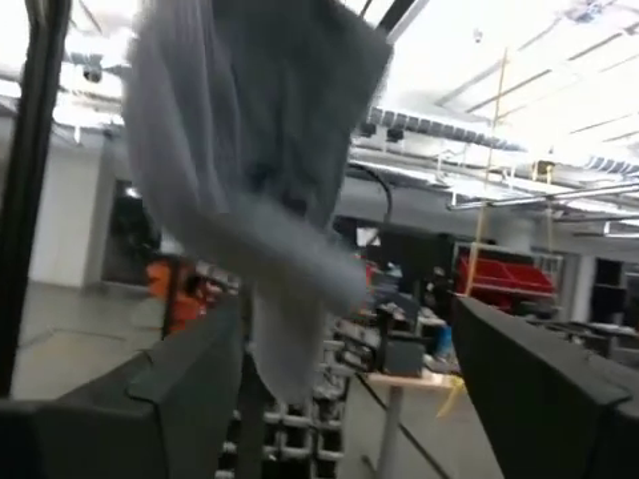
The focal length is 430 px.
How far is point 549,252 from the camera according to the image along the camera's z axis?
5.432m

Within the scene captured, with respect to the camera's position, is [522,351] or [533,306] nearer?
[522,351]

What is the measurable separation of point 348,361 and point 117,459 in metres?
2.359

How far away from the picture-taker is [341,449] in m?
2.287

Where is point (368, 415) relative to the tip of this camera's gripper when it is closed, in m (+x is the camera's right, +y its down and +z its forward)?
(0.401, 1.476, 3.525)

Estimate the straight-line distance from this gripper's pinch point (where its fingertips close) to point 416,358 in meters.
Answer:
2.415

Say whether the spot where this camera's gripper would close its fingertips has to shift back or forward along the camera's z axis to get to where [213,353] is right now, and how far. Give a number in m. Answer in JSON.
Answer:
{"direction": "back", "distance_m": 0.030}

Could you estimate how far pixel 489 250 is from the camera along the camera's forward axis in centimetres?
536.5

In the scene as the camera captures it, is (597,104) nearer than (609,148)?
Yes

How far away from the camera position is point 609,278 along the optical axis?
5.231 metres

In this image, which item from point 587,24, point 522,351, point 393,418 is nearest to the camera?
point 522,351

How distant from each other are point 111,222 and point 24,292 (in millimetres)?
5375

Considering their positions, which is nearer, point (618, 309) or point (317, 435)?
point (317, 435)

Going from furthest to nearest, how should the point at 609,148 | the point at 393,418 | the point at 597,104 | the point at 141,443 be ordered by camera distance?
1. the point at 609,148
2. the point at 597,104
3. the point at 393,418
4. the point at 141,443

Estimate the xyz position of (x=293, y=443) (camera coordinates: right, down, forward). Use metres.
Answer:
(-0.140, 1.084, 2.256)

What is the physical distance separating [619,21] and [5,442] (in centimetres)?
379.2

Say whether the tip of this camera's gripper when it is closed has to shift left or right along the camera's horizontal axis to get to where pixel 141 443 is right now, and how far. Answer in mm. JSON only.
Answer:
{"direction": "left", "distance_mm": 29}

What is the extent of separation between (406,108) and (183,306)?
3.019 m

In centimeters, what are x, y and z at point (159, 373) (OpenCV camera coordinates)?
(-2.5, 2.1, 6.6)

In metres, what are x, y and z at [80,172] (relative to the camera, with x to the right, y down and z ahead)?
(-3.048, -0.856, 5.330)

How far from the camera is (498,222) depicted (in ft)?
17.770

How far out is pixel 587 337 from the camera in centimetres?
457.3

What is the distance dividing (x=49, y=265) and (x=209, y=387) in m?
6.147

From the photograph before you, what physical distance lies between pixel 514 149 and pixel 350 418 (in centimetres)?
336.5

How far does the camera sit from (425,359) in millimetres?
2655

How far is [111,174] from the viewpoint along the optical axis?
17.819 ft

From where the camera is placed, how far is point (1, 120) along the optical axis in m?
4.821
